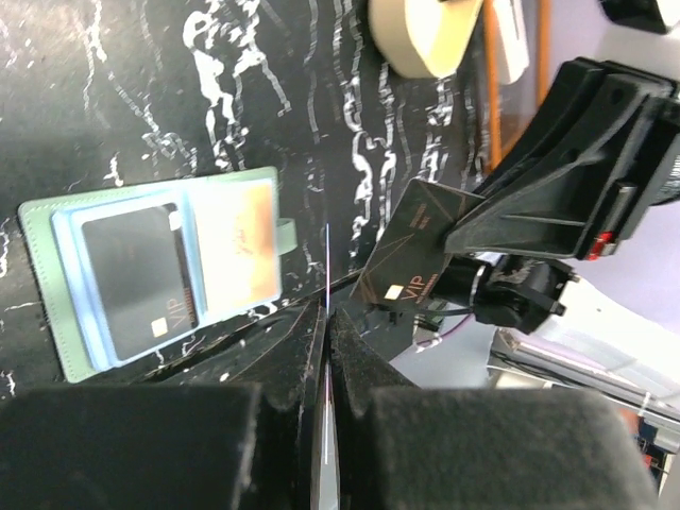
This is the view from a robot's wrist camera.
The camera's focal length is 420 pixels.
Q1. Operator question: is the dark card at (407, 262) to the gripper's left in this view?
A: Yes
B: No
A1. B

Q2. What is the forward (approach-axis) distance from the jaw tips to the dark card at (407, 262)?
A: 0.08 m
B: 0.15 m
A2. A

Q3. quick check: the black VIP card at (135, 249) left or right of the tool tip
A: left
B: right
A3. A

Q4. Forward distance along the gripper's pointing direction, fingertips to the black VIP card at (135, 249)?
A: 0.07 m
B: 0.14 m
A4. A

